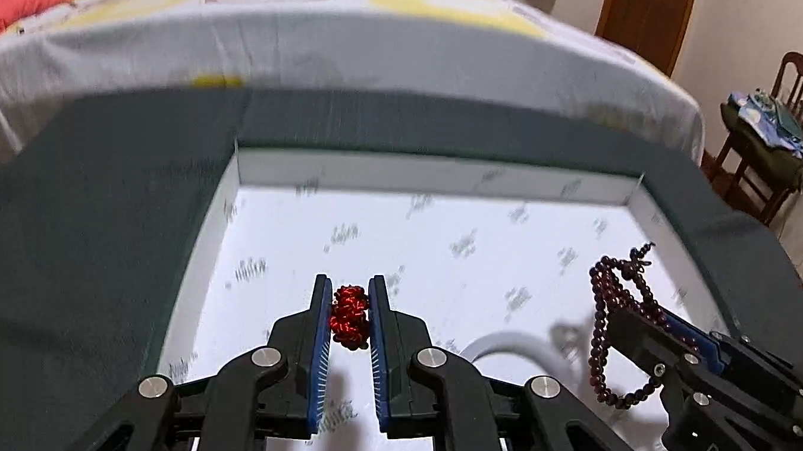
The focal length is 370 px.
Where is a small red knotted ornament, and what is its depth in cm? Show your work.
Pixel: (349, 316)
Edges: (348, 285), (349, 350)
Size in pixels = sqrt((349 - 348)^2 + (350 - 285)^2) = 65 px
Actual size ≈ 2.1 cm
Distance from the camera = focal length * actual size / size in pixels = 370 * 2.1 / 65 = 12.0 cm
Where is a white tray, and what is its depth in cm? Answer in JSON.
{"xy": [410, 170], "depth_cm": 23.9}
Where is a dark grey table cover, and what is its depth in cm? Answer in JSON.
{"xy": [53, 259], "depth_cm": 17.6}
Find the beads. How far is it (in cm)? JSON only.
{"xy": [598, 300], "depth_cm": 13.9}
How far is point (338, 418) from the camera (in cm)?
13.4
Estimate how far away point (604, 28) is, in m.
1.605
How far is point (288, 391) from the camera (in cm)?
6.7
